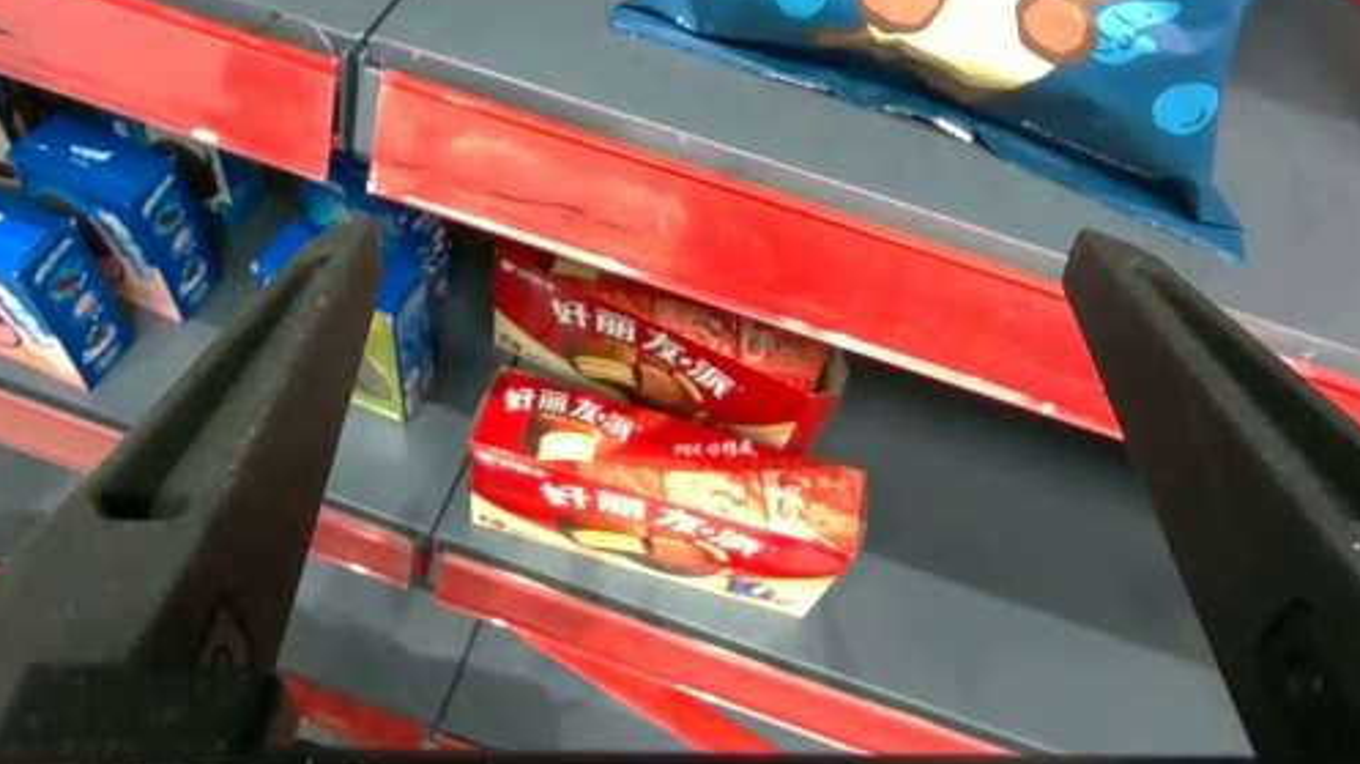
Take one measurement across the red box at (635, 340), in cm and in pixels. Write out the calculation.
Actual span ~ 24.8 cm
Edge pixels: (495, 292), (834, 409)
Apparent span = sqrt((834 - 495)**2 + (409 - 292)**2) = 359 px
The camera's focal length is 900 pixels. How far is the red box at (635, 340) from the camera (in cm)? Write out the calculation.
Distance = focal length * actual span / apparent span = 900 * 24.8 / 359 = 62.2 cm
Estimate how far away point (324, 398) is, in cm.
10.2
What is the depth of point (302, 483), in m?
0.095
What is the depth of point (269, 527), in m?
0.087
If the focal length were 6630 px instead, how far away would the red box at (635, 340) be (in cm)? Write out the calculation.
Distance = focal length * actual span / apparent span = 6630 * 24.8 / 359 = 458.0 cm
